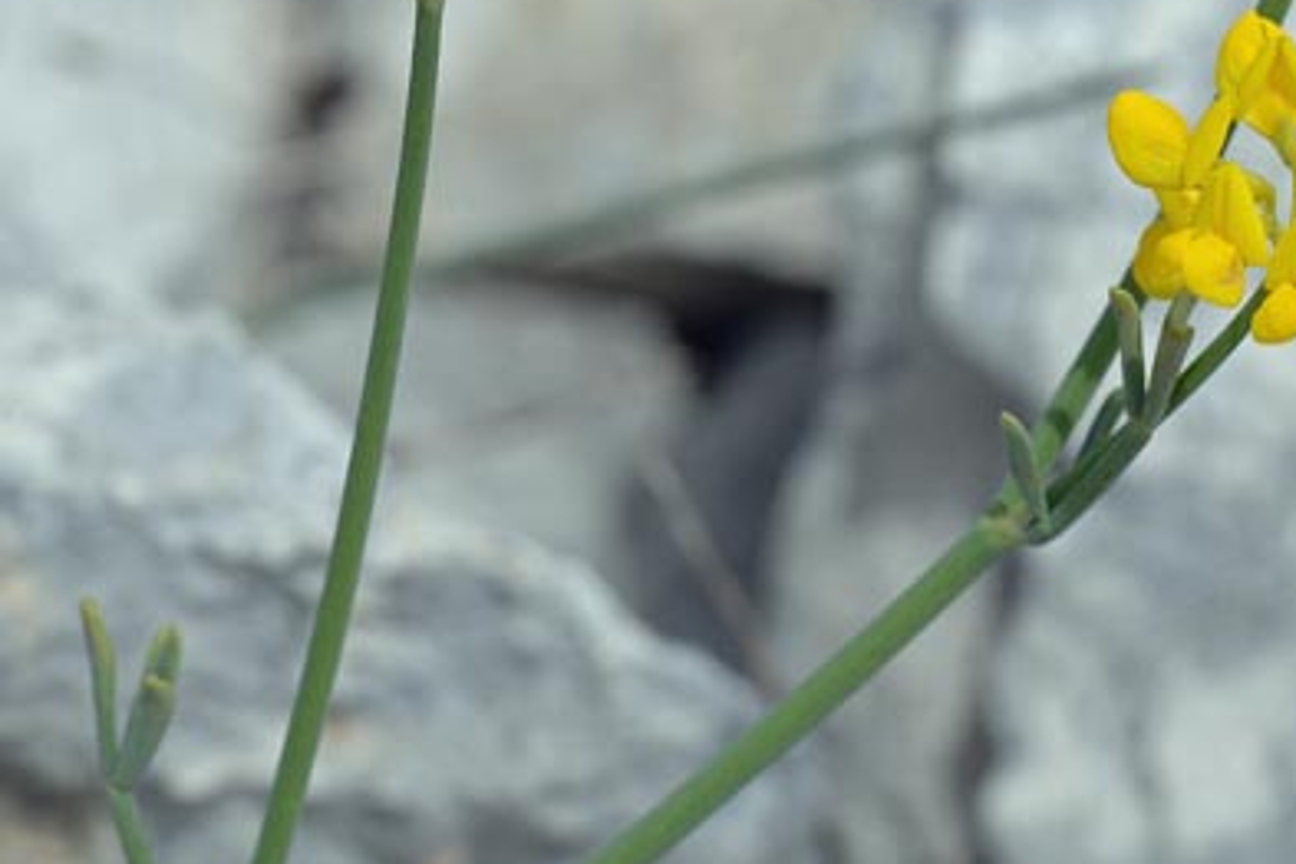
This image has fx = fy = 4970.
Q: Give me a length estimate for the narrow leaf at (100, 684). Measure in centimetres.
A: close to 1.0 cm
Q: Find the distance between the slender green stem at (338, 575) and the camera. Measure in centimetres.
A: Maybe 27.8 cm.
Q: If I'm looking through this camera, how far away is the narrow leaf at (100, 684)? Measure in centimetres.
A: 28.6 cm or so.
